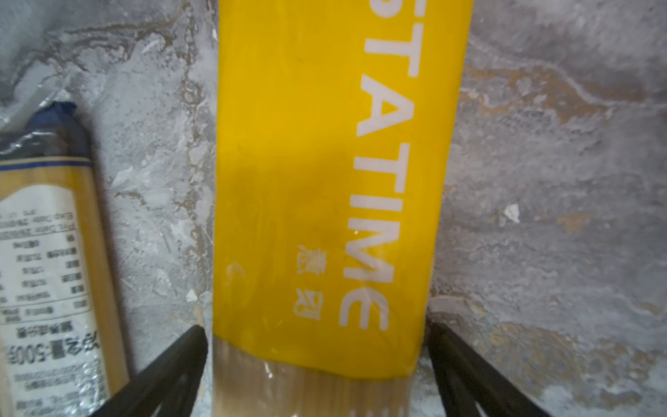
In the robot's wrist image, does the tool tip move up or down to aim at the yellow PASTATIME bag @ (341, 75)? Tell me briefly.
Answer: Up.
side-to-side offset of the yellow PASTATIME bag @ (341, 75) from fingertips
No need to be exact. Tell me briefly.
Answer: Roughly 8 mm to the right.
What forward advance puts the fingertips level with the yellow PASTATIME bag @ (341, 75)? No need to be exact. Tell me briefly.
Answer: I'd say 15 mm.
